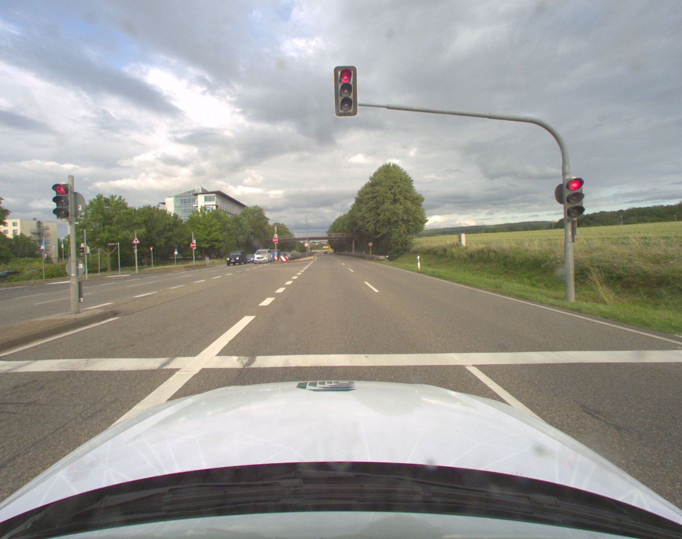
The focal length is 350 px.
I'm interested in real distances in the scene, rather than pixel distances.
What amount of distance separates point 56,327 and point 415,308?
7.86 m

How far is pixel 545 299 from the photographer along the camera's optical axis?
33.9ft

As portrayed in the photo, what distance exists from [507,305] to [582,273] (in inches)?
286

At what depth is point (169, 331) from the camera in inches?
269

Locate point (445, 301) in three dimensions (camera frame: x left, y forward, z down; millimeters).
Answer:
(-2936, 10325, 883)

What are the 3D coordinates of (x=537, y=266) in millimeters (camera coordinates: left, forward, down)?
(-9495, 17786, -158)

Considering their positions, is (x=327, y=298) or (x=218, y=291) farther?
(x=218, y=291)

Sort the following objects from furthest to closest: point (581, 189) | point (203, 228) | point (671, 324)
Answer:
point (203, 228) > point (581, 189) > point (671, 324)

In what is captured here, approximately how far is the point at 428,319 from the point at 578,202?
6.08m

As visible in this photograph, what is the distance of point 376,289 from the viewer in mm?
13409

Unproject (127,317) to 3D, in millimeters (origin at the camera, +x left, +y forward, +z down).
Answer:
(5127, 8277, 1139)

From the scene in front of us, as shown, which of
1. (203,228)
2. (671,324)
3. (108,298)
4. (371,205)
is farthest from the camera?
(203,228)

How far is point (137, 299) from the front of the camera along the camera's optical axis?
38.6 ft

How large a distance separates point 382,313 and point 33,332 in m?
6.94

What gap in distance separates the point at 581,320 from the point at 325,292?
24.3ft

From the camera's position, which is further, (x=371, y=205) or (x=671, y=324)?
(x=371, y=205)

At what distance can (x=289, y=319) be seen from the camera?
25.5 ft

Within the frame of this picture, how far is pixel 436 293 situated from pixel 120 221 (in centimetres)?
4972

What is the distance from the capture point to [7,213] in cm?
4237

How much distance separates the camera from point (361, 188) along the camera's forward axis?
183 ft

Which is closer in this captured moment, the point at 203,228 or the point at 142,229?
the point at 142,229

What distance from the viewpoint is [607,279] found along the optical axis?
1296 cm

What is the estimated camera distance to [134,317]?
27.5ft
